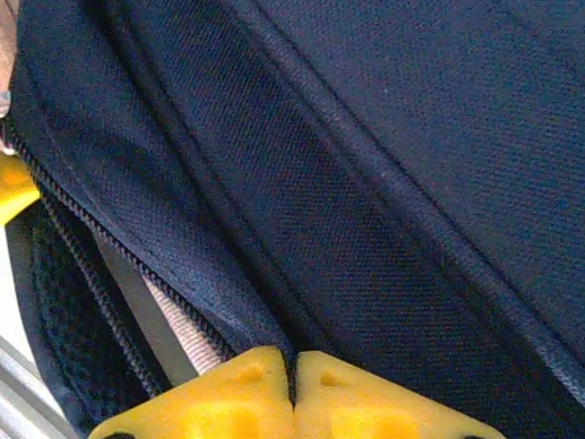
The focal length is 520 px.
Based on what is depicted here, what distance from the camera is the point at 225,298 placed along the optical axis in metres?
0.10

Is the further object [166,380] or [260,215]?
[166,380]

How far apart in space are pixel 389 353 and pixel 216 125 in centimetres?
5.6

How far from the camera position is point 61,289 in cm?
13.5

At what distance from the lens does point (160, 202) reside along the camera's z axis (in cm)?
10.3

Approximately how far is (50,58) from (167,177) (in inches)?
1.53

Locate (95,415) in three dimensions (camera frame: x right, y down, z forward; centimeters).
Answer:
(-4.9, 4.8, 12.9)

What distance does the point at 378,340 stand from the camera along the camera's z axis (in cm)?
9.6

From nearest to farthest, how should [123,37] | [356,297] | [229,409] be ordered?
[229,409]
[356,297]
[123,37]

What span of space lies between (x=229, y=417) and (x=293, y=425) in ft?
0.03

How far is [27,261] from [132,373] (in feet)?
0.13

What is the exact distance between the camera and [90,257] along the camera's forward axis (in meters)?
0.12

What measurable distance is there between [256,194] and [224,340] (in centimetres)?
2.9

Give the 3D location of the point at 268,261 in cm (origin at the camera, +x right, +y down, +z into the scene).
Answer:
(-0.5, 0.8, 10.3)

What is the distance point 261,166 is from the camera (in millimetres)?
102

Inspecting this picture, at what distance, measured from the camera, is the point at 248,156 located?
10.3 cm

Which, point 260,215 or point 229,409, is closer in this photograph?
point 229,409

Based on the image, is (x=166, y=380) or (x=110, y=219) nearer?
(x=110, y=219)

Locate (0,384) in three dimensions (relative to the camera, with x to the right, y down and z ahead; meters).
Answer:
(-0.176, 0.099, 0.313)

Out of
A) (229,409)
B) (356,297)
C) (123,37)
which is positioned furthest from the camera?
(123,37)

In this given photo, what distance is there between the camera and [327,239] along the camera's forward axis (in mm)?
98

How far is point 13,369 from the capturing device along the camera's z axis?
307mm
